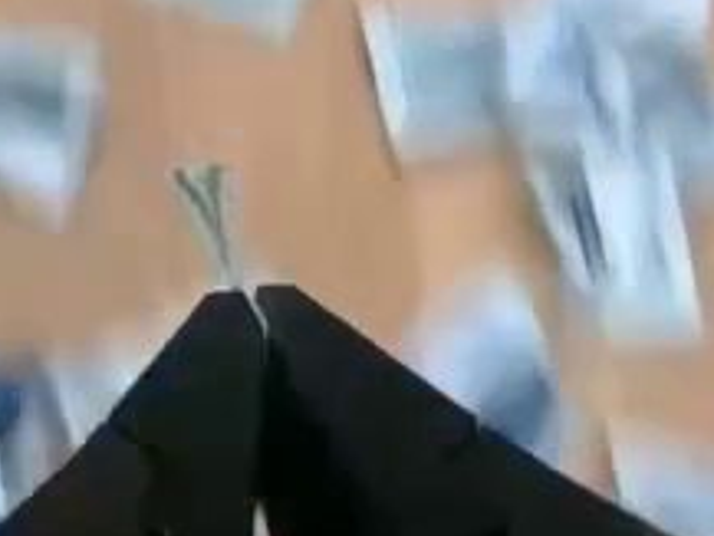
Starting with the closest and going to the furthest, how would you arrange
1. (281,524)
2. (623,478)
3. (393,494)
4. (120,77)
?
(393,494) → (281,524) → (623,478) → (120,77)

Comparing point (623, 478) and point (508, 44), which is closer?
point (623, 478)

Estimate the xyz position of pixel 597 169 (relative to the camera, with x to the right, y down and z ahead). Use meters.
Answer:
(0.066, -0.029, 0.318)

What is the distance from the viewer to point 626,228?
0.312 meters

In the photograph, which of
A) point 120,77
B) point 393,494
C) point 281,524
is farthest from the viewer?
point 120,77

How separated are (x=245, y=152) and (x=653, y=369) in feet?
0.404

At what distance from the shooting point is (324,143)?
1.038 feet

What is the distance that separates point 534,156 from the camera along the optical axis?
12.64 inches

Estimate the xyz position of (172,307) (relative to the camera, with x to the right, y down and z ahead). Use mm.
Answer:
(-51, 11, 292)

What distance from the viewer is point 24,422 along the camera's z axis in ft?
0.892

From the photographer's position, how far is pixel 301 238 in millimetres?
304

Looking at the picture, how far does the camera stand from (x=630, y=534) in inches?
2.62

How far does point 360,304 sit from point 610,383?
0.218 feet

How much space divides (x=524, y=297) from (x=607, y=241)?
2.8 centimetres

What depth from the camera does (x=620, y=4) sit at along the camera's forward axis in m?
0.343

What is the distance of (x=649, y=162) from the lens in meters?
0.320

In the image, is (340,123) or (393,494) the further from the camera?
(340,123)

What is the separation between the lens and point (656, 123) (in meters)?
0.326

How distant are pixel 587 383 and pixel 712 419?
3.1cm

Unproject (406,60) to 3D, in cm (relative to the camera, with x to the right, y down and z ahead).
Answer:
(1.4, -6.3, 32.7)

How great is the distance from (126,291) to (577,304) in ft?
0.398

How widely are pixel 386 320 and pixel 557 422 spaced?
1.93 inches
